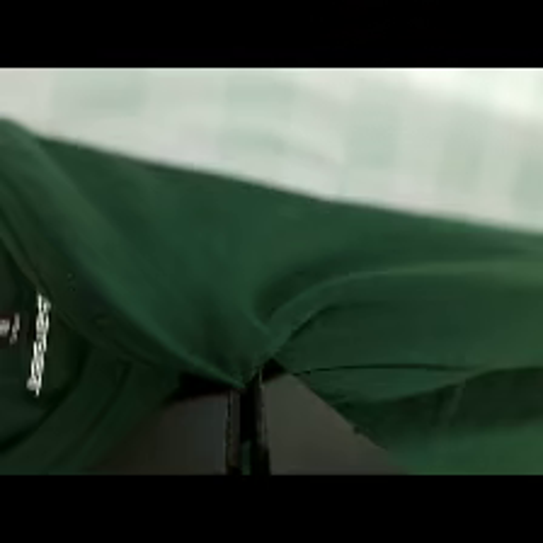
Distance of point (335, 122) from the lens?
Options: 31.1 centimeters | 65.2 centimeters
31.1 centimeters
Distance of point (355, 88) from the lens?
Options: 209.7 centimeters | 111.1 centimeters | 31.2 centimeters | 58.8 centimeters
31.2 centimeters
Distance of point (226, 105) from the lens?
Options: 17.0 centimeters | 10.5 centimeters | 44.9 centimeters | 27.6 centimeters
27.6 centimeters
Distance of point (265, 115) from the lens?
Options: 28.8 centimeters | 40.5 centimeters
28.8 centimeters
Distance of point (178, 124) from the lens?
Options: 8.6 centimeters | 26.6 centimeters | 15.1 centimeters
26.6 centimeters
